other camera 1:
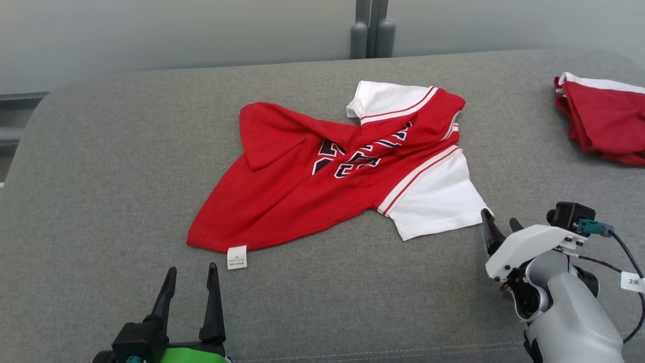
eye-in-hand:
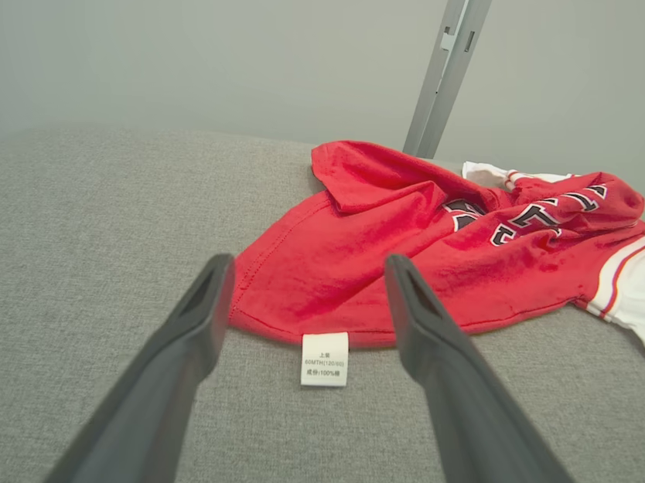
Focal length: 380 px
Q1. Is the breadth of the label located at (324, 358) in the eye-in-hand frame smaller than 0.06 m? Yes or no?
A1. yes

